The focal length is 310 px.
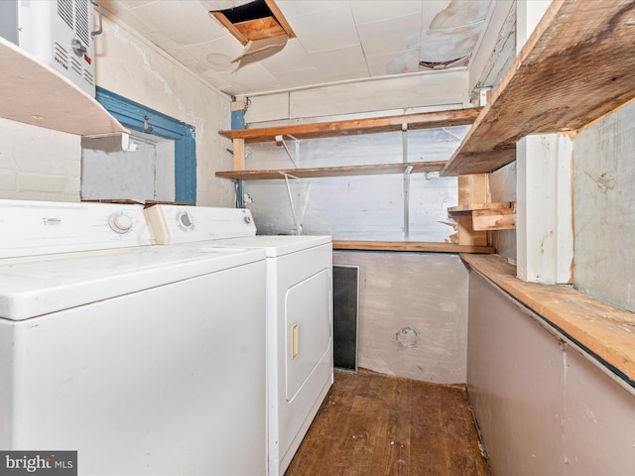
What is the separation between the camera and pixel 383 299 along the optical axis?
88.9 inches

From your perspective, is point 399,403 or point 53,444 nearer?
point 53,444

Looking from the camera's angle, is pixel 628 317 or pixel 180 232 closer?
pixel 628 317

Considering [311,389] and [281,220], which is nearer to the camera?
[311,389]

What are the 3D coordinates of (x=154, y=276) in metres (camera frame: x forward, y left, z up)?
(0.71, 0.37, -0.09)

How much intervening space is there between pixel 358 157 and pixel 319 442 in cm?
188

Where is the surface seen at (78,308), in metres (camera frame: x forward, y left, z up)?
(0.55, 0.42, -0.13)

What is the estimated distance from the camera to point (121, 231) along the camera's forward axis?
4.03 feet

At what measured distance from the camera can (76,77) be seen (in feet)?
3.76

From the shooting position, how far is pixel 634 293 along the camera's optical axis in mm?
651

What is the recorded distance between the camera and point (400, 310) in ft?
7.27

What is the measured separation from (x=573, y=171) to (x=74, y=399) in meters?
1.30

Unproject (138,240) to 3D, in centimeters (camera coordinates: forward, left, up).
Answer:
(128, 73, -1)

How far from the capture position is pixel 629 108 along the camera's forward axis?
67cm

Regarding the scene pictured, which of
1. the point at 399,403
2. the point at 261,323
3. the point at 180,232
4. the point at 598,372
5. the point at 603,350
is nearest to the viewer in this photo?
the point at 603,350

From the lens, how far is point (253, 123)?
2.66m

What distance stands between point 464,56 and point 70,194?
93.9 inches

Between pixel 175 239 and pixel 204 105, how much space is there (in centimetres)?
144

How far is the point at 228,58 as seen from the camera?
2039 millimetres

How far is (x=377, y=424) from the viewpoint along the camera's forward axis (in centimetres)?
172

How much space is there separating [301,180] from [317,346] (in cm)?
134

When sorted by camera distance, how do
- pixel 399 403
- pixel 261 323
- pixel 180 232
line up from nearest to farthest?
pixel 261 323 < pixel 180 232 < pixel 399 403

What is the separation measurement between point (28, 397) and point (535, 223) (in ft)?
4.08
